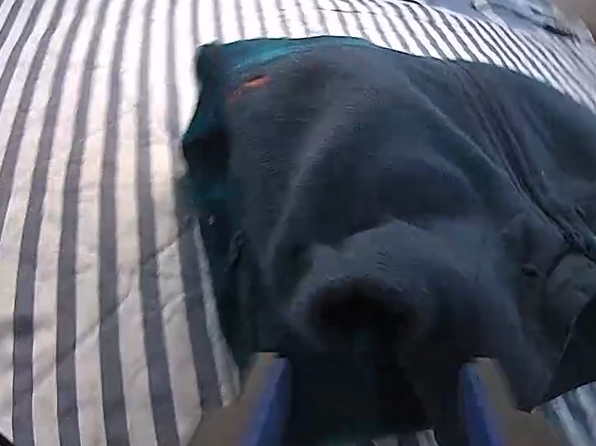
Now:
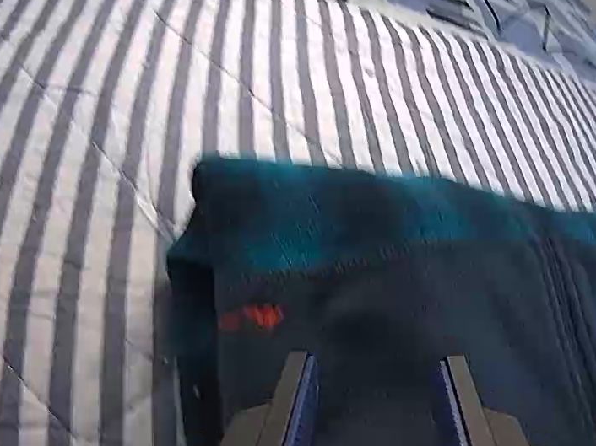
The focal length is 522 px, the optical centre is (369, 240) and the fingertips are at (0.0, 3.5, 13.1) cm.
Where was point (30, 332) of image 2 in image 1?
[81, 210]
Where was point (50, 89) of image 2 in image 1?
[71, 66]
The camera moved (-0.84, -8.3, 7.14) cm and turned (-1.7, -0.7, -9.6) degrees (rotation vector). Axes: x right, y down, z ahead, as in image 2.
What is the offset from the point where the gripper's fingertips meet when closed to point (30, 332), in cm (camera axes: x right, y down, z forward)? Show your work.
In image 1: (81, 210)
Lens distortion: too large to triangulate
Depth ≈ 17.1 cm
Right of the camera ≈ -13.3 cm
Down from the camera ≈ 3.6 cm
Offset = (right, down, depth) - fingertips = (-13.3, 3.6, 17.1) - (0.0, 3.5, 13.1) = (-13.3, 0.1, 4.0) cm
Between the fingers? no
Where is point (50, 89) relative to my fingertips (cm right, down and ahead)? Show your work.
In image 1: (71, 66)
Lens distortion: too large to triangulate
Depth ≈ 23.8 cm
Right of the camera ≈ -17.5 cm
Down from the camera ≈ -8.3 cm
Offset = (right, down, depth) - fingertips = (-17.5, -8.3, 23.8) - (0.0, 3.5, 13.1) = (-17.5, -11.8, 10.7) cm
Between the fingers? no
